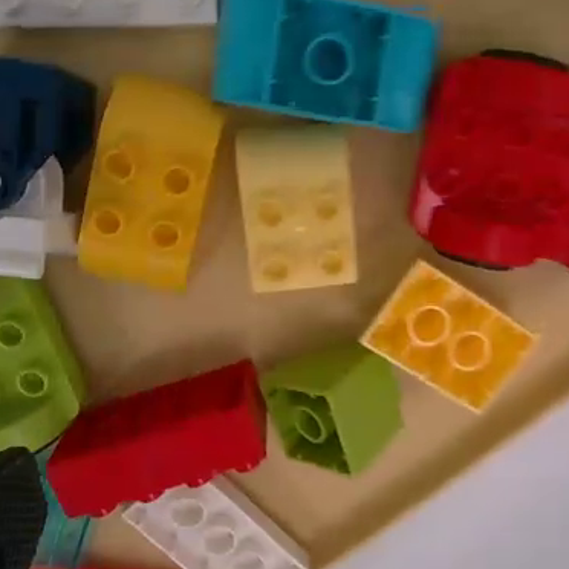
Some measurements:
**Question:** If a laser pointer's dot moved from the yellow block at [292, 170] to the yellow brick at [159, 129] on a screen displaying this picture, would it travel left or right?
**Answer:** left

**Question:** Does moving the yellow brick at [159, 129] leftward, as the camera sees it, eat into the gap between it and the yellow block at [292, 170]?
**Answer:** no

**Question:** With image rows numbered from the top starting at zero, is the row number of the white block at [208, 526] smaller than that of the yellow block at [292, 170]?
**Answer:** no

**Question:** With a dark bar growing down from the image's top, would the white block at [208, 526] stay uncovered longer than the yellow brick at [159, 129]?
**Answer:** yes

